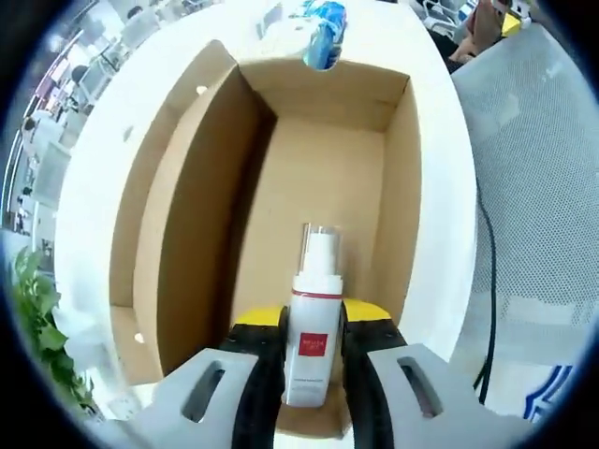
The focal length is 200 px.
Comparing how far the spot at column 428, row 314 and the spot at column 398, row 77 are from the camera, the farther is the spot at column 428, row 314.
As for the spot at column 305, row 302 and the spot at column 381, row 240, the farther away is the spot at column 381, row 240.
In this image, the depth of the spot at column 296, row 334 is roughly ten centimetres.
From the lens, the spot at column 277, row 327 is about eight centimetres away.
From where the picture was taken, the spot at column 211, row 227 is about sixteen centimetres away.
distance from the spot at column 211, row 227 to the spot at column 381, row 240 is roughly fifteen centimetres
